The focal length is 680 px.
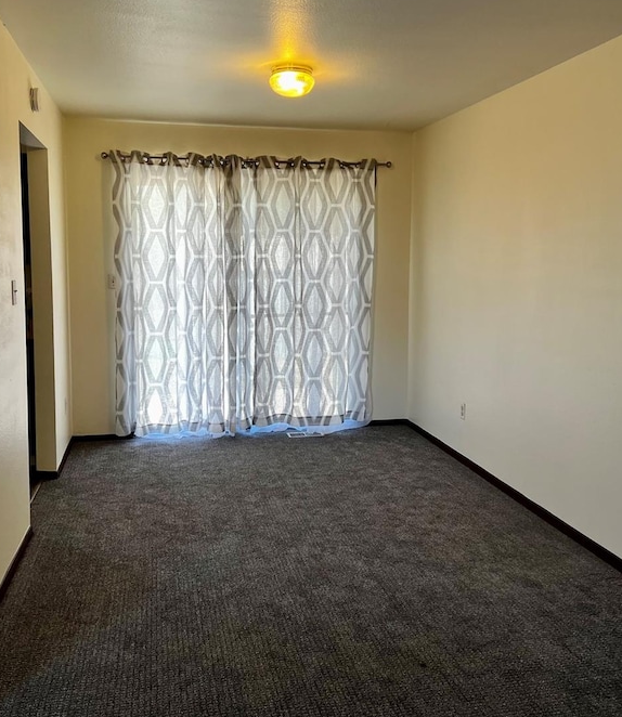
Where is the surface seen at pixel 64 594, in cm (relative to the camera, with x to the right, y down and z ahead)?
(-101, 97, 277)

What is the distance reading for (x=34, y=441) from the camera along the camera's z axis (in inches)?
169

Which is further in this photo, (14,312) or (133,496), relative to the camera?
(133,496)

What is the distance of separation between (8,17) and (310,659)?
9.32 feet

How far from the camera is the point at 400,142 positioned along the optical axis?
5.46 metres

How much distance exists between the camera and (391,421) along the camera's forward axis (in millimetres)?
5727

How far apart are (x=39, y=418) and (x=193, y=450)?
1.12m

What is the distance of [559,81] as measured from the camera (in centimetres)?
346

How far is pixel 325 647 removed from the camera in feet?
7.85

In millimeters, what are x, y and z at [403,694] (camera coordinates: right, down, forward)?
(294, 1067, 2121)

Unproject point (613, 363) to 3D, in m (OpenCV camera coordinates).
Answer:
(1.37, 0.02, 3.06)

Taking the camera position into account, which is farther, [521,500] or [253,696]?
[521,500]

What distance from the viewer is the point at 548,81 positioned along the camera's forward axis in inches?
140

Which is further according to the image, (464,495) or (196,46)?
(464,495)

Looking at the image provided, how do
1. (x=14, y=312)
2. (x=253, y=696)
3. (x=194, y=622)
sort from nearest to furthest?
(x=253, y=696)
(x=194, y=622)
(x=14, y=312)

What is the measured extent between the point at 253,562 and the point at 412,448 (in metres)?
2.19

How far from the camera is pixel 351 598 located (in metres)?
2.75

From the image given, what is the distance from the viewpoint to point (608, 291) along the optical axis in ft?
10.2

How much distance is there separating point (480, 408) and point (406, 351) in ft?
4.55

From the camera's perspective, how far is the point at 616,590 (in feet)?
9.30

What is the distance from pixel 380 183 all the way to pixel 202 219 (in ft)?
4.81

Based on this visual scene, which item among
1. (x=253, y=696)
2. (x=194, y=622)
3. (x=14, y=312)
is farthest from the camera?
(x=14, y=312)

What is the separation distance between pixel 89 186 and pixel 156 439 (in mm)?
1951
